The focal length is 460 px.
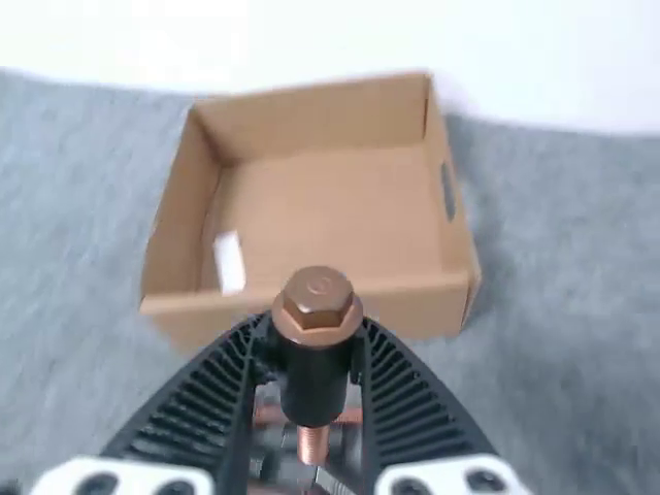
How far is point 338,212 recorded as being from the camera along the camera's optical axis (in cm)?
37.1

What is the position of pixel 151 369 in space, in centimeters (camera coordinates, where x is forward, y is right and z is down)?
(31.5, -12.7, 8.2)

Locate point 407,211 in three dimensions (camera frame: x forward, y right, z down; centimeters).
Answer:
(36.3, 5.3, -2.8)

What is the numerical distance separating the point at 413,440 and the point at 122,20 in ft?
1.645

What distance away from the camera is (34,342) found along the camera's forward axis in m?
0.337

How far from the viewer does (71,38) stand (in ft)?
1.619

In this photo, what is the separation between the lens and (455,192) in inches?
11.85

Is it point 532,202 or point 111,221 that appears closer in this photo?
point 532,202

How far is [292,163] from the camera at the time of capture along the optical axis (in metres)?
0.407

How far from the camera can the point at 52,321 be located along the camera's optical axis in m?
0.346

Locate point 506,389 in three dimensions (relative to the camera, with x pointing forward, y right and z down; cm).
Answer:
(27.9, 10.0, 8.5)

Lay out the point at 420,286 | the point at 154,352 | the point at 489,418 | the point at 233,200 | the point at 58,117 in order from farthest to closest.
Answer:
the point at 58,117 → the point at 233,200 → the point at 154,352 → the point at 489,418 → the point at 420,286

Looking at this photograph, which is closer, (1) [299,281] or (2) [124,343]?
(1) [299,281]

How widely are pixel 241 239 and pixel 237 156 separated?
3.26 inches

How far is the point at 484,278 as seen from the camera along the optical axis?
324 millimetres

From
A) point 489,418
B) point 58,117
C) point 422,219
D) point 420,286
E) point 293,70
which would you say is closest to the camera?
point 420,286

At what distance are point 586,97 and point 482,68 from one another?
85mm

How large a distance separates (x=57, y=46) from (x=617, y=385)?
0.607 meters

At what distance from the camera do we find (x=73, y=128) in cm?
48.9

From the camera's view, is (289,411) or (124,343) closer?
(289,411)

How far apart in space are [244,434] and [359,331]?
3.9 cm

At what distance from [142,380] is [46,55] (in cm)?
42.4

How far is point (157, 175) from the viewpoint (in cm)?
42.6
